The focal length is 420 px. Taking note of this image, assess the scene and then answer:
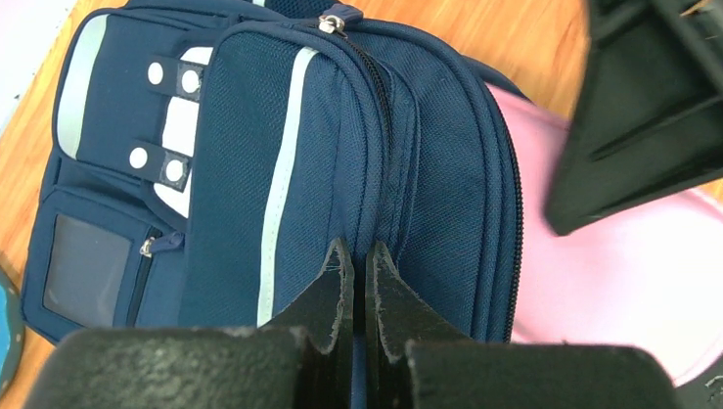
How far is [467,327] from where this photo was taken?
0.134m

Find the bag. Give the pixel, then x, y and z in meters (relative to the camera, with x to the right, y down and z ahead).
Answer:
[265,107], at (-0.036, -0.036, 0.158)

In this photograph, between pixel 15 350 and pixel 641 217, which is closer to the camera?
pixel 641 217

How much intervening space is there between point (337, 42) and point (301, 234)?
6.6 cm

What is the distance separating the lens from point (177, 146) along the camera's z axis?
0.264m

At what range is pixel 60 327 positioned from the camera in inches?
12.18

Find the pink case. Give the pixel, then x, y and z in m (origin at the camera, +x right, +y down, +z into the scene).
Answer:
(627,283), at (0.110, 0.033, 0.173)

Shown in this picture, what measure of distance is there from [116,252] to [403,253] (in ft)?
0.782

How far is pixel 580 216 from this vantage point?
0.173m

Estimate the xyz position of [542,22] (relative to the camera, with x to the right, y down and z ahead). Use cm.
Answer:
(15.7, -15.9, 36.1)

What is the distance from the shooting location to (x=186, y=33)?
10.63 inches

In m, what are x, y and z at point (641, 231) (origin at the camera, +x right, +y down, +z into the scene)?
(0.115, 0.011, 0.172)

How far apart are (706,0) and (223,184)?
177mm

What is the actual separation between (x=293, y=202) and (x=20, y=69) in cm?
56.2

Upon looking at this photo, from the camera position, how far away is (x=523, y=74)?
0.359 m

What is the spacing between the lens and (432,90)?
0.142m

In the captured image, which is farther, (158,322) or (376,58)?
(158,322)

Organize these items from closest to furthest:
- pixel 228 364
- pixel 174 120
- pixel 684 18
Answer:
1. pixel 228 364
2. pixel 684 18
3. pixel 174 120

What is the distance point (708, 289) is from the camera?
0.162 metres
